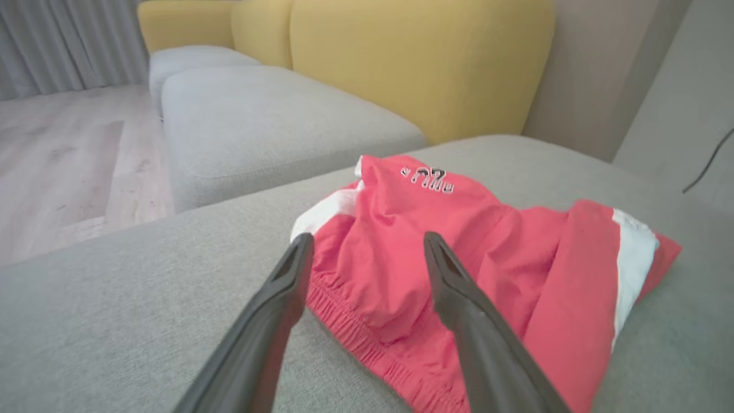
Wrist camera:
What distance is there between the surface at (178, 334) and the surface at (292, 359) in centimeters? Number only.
8.1
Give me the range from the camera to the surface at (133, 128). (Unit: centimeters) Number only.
158.4
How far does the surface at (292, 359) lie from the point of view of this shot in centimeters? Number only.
17.1
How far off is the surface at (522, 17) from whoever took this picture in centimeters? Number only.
59.1
